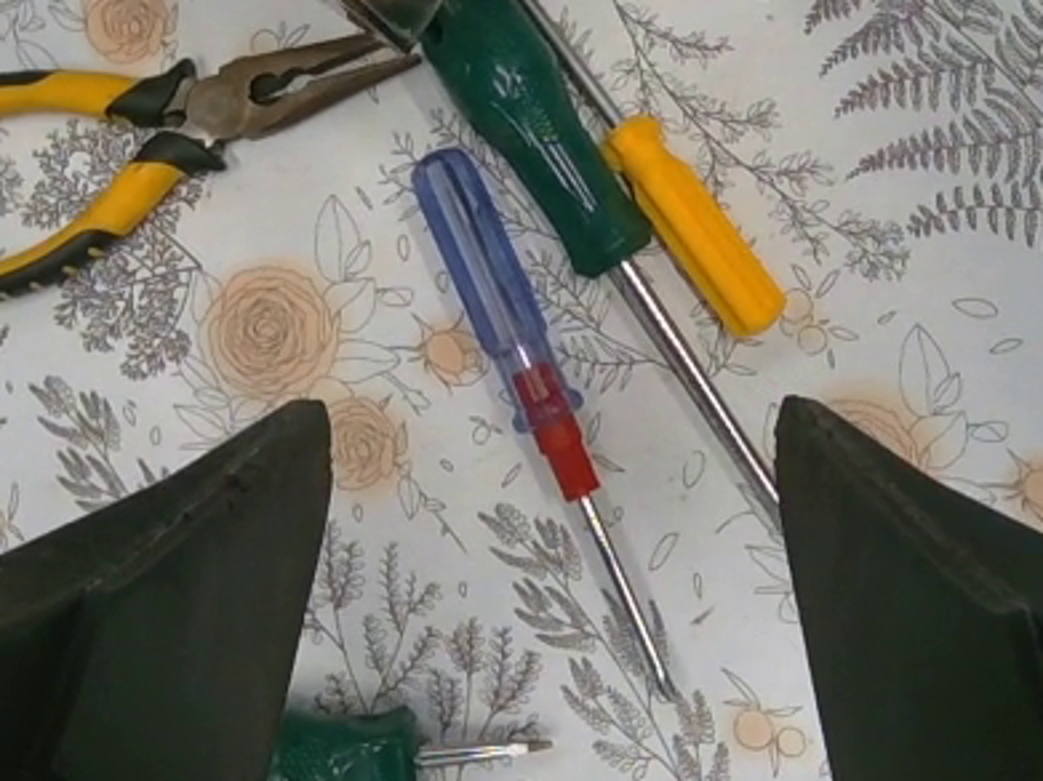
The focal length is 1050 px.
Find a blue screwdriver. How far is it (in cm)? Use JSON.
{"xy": [457, 203], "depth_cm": 29.2}
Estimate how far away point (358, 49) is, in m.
0.304
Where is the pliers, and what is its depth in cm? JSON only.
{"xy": [268, 91], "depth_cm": 30.9}
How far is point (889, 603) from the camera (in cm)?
10.0
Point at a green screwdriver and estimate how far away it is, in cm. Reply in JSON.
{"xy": [337, 769], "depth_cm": 27.7}
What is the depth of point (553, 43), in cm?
29.8
